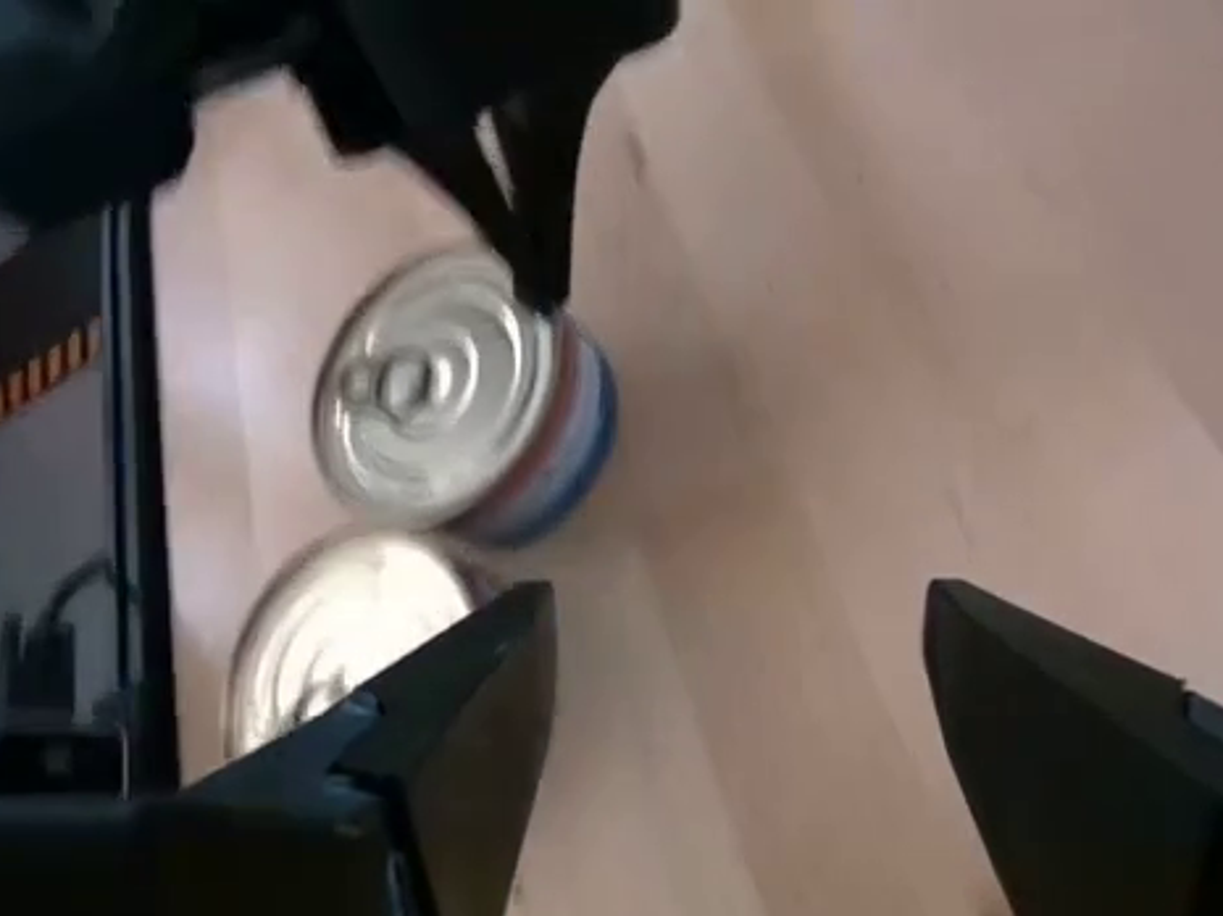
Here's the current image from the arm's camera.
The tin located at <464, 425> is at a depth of 23 cm.
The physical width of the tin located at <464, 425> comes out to 9 cm.
